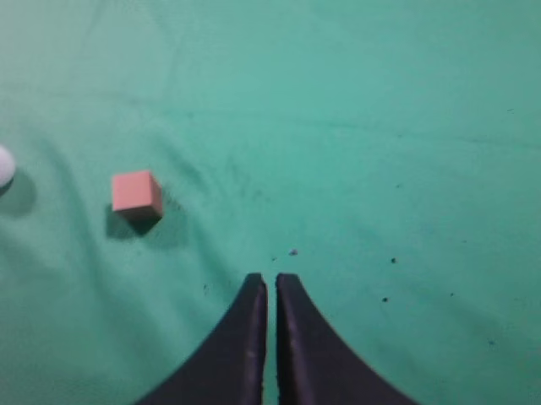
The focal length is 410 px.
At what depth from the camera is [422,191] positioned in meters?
0.322

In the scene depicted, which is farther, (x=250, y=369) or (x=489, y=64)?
(x=489, y=64)

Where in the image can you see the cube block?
(136, 194)

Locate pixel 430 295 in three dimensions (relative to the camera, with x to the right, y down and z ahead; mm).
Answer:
(115, 79, 303)

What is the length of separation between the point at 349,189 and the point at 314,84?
9.3 centimetres

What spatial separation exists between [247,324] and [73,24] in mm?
366

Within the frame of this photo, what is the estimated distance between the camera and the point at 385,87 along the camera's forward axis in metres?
0.345

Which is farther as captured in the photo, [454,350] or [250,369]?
[454,350]

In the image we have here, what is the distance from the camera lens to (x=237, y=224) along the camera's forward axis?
0.315 metres

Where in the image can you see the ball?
(6, 165)

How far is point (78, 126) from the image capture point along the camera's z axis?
341mm

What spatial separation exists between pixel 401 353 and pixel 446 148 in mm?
160

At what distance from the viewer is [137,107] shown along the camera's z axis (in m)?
0.343

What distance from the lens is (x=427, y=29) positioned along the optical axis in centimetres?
35.9

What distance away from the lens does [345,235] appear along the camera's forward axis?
0.313m

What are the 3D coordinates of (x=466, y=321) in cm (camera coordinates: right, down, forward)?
(13.8, 9.6, 29.9)

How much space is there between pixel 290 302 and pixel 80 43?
0.346 m

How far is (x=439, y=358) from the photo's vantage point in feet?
0.960

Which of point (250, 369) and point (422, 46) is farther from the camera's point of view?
point (422, 46)
